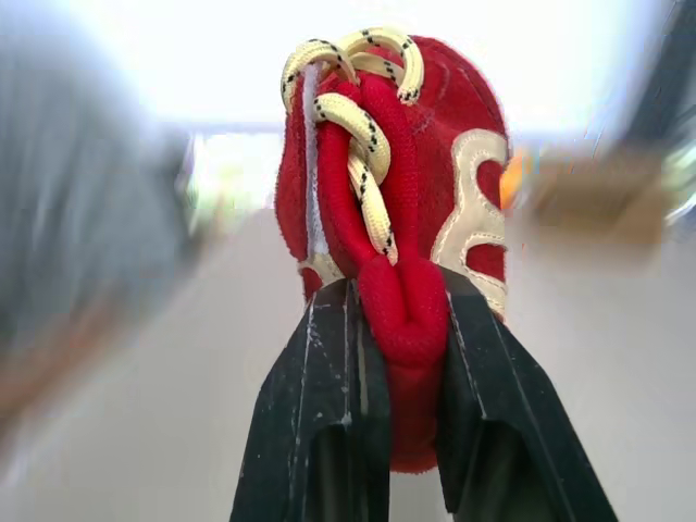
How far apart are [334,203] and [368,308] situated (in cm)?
2.2

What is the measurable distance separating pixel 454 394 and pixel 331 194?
0.133ft

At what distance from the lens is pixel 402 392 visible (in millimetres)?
66

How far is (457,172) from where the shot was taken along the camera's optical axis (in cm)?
10.6

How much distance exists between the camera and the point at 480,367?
0.203ft

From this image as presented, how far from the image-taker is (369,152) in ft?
0.267

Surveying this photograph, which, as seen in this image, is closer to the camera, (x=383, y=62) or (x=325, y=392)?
(x=325, y=392)

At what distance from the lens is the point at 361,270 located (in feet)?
0.250

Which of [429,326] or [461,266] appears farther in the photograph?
[461,266]

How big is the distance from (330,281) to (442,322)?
30 millimetres

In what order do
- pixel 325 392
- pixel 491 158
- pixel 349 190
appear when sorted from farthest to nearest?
pixel 491 158 → pixel 349 190 → pixel 325 392

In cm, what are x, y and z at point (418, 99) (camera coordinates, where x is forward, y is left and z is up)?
(9.9, -1.5, 3.8)

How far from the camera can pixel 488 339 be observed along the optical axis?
0.066 m

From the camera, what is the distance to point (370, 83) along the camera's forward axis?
88 mm

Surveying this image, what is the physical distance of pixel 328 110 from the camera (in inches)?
3.17

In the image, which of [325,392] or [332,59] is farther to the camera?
[332,59]

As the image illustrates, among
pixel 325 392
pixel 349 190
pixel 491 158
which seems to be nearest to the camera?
pixel 325 392

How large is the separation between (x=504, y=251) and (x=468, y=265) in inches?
0.60

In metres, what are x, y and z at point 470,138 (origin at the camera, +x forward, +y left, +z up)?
(0.112, -0.030, 0.032)

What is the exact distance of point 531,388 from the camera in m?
0.061

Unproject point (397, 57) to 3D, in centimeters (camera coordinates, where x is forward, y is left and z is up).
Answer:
(9.7, -1.0, 4.7)
